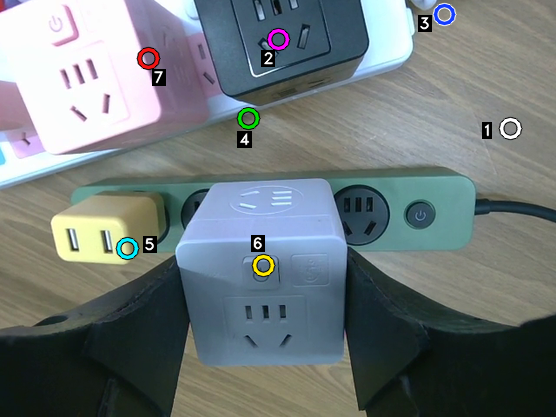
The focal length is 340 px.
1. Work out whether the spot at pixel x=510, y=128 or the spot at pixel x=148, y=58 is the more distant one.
spot at pixel x=510, y=128
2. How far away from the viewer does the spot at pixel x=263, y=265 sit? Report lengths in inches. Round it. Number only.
5
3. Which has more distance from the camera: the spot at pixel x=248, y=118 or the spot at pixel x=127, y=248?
spot at pixel x=248, y=118
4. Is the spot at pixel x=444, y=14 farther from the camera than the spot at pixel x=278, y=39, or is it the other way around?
spot at pixel x=444, y=14
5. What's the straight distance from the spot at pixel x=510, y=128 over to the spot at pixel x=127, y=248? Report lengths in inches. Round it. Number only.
9
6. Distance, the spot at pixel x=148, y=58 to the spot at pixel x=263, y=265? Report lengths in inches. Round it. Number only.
4
